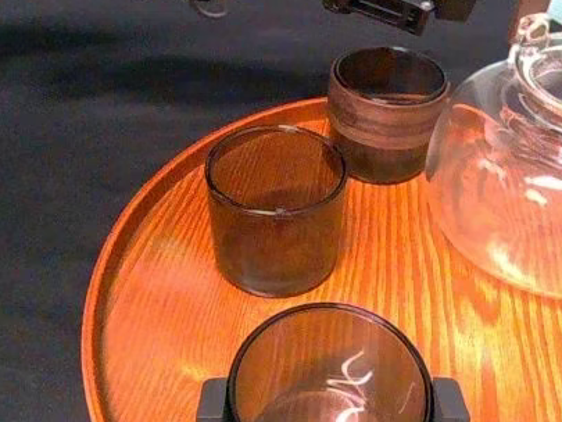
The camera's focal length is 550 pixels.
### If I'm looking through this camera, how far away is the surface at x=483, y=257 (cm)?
27

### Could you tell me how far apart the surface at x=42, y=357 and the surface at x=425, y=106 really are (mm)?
231

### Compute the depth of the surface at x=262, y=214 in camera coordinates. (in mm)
238

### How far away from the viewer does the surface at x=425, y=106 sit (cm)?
30

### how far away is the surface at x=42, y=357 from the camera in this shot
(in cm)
25

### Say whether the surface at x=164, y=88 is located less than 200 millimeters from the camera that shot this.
no

